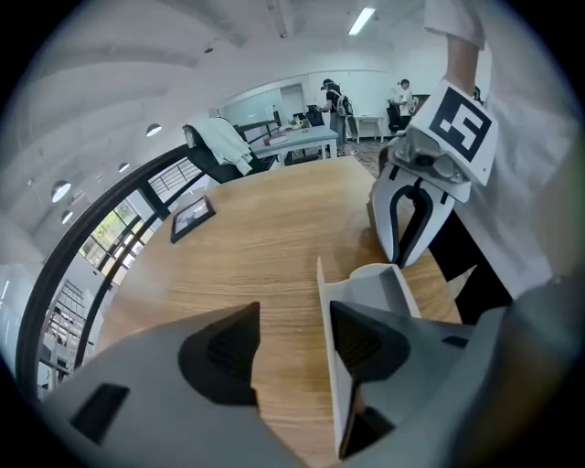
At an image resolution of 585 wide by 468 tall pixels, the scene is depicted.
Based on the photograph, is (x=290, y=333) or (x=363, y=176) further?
(x=363, y=176)

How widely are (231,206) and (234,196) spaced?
0.058 metres

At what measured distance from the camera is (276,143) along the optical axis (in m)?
1.068

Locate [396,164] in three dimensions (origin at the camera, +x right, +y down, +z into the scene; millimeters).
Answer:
(106, -72, 113)

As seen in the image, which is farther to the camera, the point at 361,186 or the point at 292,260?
the point at 361,186

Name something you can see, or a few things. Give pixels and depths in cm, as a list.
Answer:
- flat black-framed panel (192, 218): 38.1 cm

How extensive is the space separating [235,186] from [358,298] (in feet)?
1.727

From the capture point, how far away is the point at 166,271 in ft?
0.818

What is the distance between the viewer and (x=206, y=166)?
0.590m

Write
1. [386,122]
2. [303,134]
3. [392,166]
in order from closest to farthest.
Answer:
[392,166] < [303,134] < [386,122]

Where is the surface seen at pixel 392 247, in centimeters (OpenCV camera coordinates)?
(11.3, 1.5, 13.5)

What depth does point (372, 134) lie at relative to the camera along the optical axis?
10.958ft

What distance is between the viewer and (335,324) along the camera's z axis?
80 millimetres

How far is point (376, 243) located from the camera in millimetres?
183

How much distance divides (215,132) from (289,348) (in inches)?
37.27

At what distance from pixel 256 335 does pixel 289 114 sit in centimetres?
536.7

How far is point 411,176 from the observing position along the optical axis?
111 millimetres

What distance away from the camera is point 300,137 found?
1053mm
